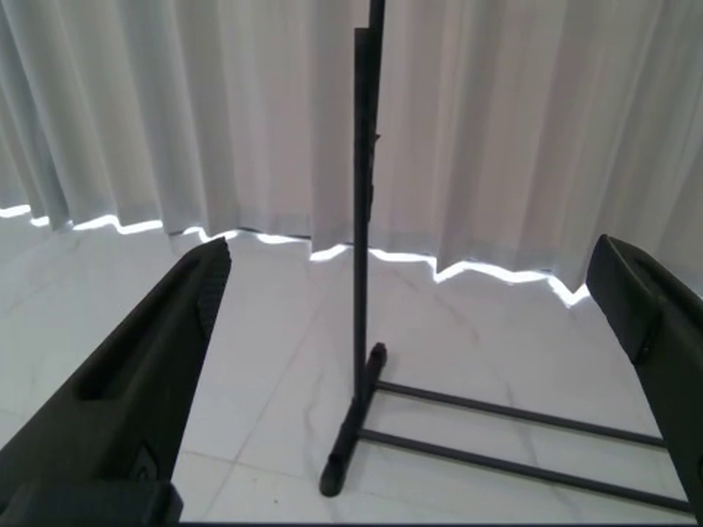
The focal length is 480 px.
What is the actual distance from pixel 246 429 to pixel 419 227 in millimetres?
804

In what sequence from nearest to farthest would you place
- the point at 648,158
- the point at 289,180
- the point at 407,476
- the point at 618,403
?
the point at 407,476 < the point at 618,403 < the point at 648,158 < the point at 289,180

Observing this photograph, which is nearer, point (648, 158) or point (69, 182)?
point (648, 158)

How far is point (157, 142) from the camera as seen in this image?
1.519 meters

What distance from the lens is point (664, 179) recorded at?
1.209 metres

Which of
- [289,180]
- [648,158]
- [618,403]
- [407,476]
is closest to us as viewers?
[407,476]

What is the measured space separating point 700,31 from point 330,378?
117.3cm

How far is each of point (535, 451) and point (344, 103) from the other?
1.007 meters

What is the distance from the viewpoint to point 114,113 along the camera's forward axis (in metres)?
1.521

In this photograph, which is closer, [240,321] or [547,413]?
[547,413]

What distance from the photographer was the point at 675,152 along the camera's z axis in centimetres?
117.2

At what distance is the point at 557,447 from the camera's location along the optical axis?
93.7 centimetres

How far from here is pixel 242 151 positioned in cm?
152.2

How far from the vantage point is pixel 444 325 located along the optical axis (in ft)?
4.173

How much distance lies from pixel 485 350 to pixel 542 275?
0.406m

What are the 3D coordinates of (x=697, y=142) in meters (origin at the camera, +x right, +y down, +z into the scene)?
(0.863, -0.301, 1.137)

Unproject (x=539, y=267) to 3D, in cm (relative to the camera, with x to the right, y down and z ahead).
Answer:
(58.6, 1.2, 145.0)

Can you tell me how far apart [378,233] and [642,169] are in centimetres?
76.6

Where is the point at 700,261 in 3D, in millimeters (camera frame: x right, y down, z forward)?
(1010, -6, 1319)

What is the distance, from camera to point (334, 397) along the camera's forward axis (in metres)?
1.050

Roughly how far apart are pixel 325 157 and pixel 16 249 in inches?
40.84

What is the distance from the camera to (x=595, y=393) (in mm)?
1068
